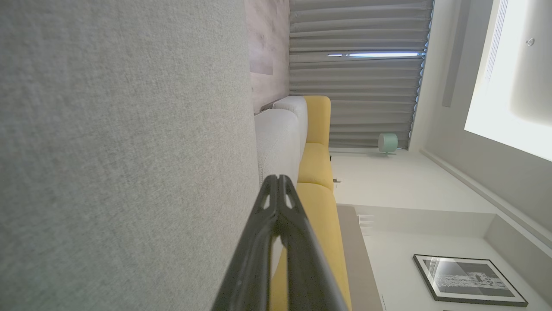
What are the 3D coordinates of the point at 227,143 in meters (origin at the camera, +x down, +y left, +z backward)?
(-0.024, 0.056, -0.241)

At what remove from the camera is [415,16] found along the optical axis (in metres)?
2.825

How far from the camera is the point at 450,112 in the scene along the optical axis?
2.817 meters

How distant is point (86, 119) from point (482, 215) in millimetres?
2609

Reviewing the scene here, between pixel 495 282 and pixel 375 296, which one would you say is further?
pixel 495 282

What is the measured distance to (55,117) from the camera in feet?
0.277

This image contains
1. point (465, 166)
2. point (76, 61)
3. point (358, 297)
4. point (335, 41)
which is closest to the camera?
point (76, 61)

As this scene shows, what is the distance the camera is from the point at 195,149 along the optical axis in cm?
18.1

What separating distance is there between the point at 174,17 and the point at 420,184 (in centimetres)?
278.6

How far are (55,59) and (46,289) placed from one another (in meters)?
0.098

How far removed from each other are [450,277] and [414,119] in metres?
2.532

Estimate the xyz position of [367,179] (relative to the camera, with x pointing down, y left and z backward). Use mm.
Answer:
(178, -1083, -2487)

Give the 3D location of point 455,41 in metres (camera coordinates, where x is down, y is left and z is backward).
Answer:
(-1.664, -2.425, -2.717)

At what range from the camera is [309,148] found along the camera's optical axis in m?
2.554

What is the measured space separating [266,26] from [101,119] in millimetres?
2083

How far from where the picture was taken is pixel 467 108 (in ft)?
8.134

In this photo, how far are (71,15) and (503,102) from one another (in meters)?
3.258

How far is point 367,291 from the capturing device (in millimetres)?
1162

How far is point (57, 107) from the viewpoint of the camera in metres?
0.084

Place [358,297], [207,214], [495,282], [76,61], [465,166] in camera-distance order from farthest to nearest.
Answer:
[465,166]
[495,282]
[358,297]
[207,214]
[76,61]

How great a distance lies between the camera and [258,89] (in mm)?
1706

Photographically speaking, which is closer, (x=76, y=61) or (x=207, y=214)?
(x=76, y=61)

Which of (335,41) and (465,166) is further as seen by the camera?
(335,41)
